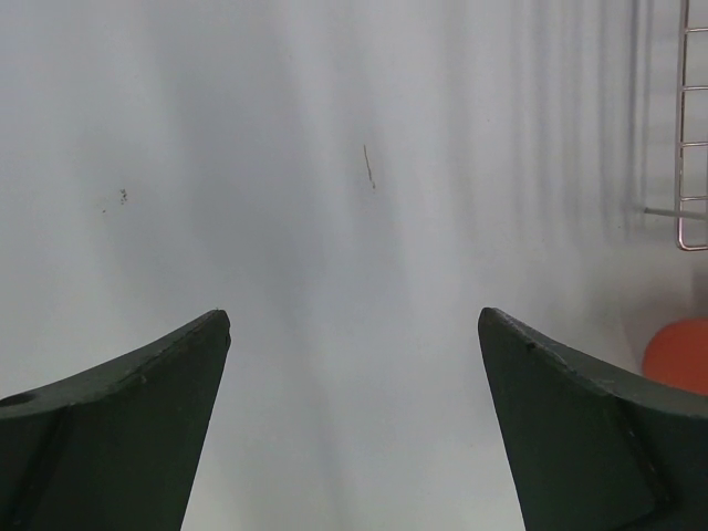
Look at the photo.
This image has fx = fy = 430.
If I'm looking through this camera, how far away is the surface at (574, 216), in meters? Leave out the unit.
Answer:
0.259
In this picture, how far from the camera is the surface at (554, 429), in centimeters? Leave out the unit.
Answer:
9.5
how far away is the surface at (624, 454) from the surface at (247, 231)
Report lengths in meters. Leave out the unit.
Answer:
0.212
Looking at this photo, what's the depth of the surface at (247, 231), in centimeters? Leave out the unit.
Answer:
24.6
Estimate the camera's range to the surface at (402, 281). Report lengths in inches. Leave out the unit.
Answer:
10.1
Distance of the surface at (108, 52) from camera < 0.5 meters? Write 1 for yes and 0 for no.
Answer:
1
